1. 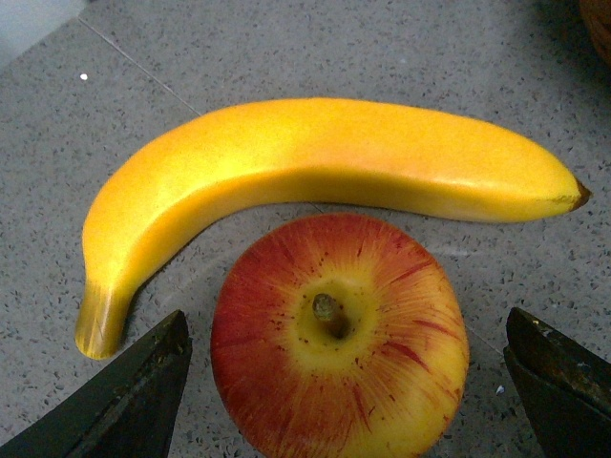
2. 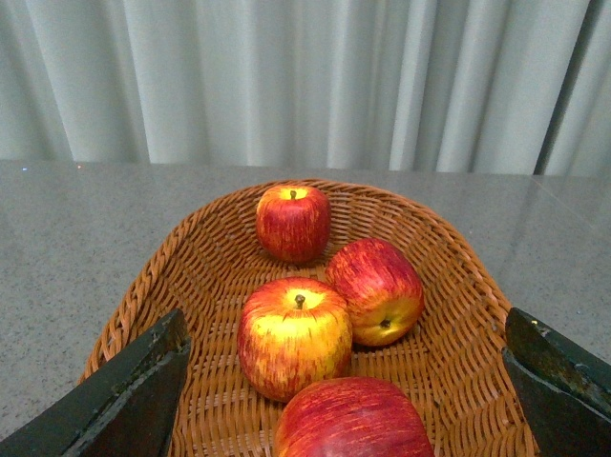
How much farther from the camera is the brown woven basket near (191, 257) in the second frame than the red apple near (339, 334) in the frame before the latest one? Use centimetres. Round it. 22
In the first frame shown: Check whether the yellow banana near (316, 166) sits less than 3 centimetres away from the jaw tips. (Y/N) N
